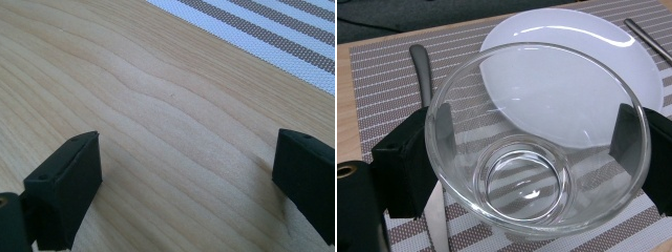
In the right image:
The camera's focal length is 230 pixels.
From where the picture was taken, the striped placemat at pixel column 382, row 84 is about 24.5 centimetres away.
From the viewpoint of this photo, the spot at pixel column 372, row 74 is 25.1 centimetres away.
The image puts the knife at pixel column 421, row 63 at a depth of 25.0 centimetres.
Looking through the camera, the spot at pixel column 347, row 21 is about 125.6 centimetres away.
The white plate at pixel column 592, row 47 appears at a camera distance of 28.0 centimetres.
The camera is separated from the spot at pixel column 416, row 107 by 23.2 centimetres.
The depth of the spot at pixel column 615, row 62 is 26.9 centimetres.
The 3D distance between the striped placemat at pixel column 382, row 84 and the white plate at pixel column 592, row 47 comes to 24.6 centimetres.
